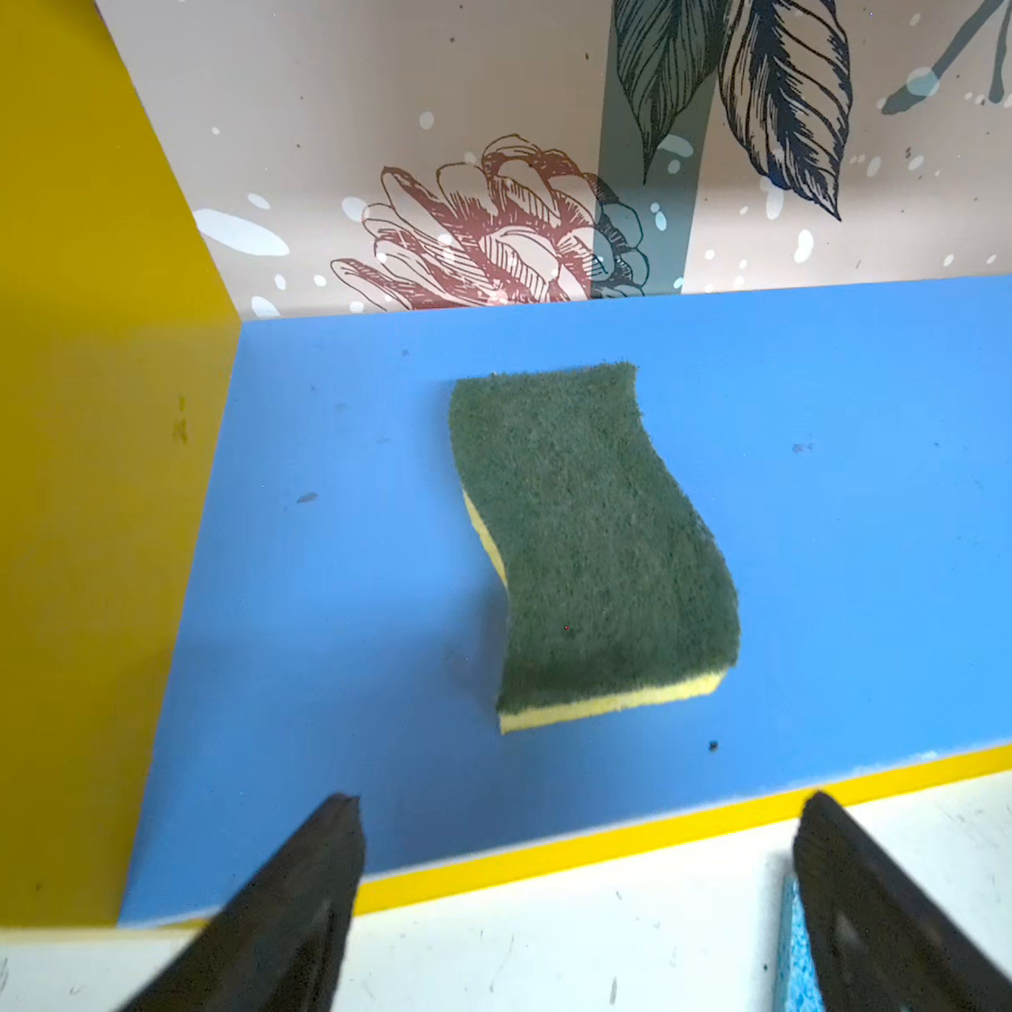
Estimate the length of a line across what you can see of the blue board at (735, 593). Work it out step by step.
Actual size ≈ 19.6 cm
Edge pixels: (674, 297), (777, 790)
Size in the image = √((777 − 674)² + (790 − 297)²) = 504 px
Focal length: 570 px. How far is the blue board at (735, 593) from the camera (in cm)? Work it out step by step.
Depth = focal length × actual size ÷ size in the image = 570 × 19.6 ÷ 504 = 22.2 cm
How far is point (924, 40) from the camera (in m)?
0.421
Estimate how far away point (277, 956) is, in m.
0.070
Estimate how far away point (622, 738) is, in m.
0.160
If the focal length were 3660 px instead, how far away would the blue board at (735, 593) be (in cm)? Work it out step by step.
Depth = focal length × actual size ÷ size in the image = 3660 × 19.6 ÷ 504 = 142.3 cm
